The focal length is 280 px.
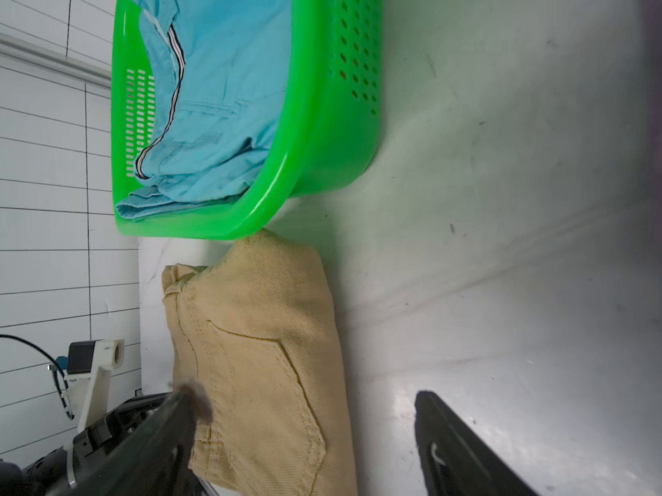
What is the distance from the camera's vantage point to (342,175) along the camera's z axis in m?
0.170

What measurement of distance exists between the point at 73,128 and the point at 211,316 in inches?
26.18

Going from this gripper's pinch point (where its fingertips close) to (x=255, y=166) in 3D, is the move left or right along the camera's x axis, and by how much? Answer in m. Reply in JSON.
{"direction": "left", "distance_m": 0.032}

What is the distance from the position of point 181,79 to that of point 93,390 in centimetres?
30.3

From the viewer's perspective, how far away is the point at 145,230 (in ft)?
0.707

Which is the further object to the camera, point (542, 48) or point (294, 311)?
point (294, 311)

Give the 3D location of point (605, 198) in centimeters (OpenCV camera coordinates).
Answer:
(10.5, -1.8, 11.6)

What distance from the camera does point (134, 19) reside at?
30.7cm

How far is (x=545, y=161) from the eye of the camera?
0.128 m

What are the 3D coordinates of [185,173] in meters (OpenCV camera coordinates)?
(-0.110, -0.052, 0.200)

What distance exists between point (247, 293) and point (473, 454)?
15.1cm

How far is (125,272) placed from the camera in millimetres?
631

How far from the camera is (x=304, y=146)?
104 millimetres

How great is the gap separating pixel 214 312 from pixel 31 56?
0.741 meters

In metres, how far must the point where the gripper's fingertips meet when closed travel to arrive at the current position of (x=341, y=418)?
0.093

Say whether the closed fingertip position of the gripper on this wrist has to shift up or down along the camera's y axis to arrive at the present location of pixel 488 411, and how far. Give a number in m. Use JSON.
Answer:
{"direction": "down", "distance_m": 0.024}

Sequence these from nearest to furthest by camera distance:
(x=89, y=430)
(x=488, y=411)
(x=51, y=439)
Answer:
(x=488, y=411) → (x=89, y=430) → (x=51, y=439)

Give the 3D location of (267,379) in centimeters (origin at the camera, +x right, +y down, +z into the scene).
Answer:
(-4.6, 8.6, 19.3)

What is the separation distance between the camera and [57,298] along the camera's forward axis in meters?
0.537

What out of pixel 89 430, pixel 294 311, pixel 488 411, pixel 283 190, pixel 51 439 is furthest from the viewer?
pixel 51 439

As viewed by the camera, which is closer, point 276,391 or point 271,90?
point 271,90

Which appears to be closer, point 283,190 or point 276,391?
point 283,190

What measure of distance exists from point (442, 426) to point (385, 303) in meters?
0.097

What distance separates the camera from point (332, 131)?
13.6cm

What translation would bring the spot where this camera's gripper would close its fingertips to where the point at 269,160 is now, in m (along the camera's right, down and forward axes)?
(-0.017, -0.083, 0.014)

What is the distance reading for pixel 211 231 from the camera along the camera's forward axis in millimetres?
139

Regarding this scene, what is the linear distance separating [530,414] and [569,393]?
0.018 metres
